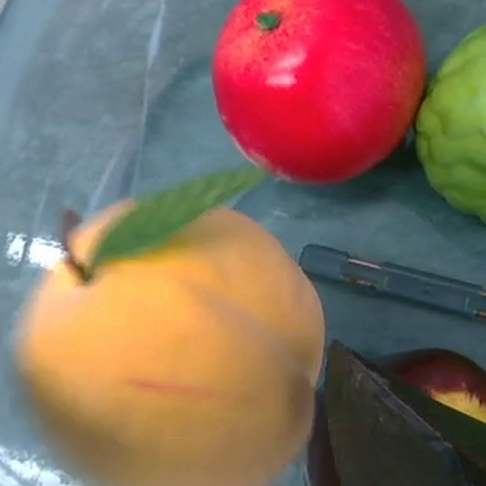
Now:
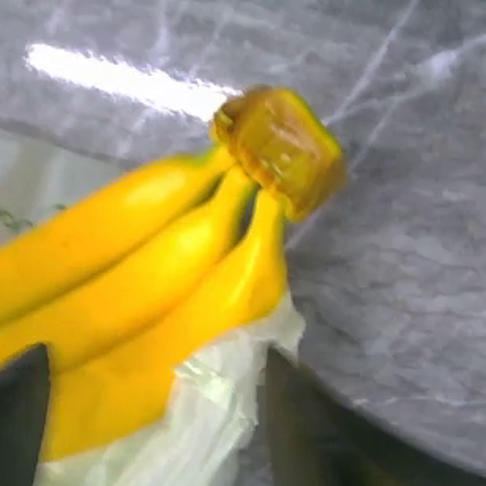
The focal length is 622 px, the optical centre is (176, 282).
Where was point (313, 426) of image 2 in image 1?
on the gripper
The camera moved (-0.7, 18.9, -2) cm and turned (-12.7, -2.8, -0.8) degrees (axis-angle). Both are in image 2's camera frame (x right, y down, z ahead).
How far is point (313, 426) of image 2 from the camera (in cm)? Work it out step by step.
In image 1: it moves with the camera, so can't triangulate
Depth ≈ 9.4 cm
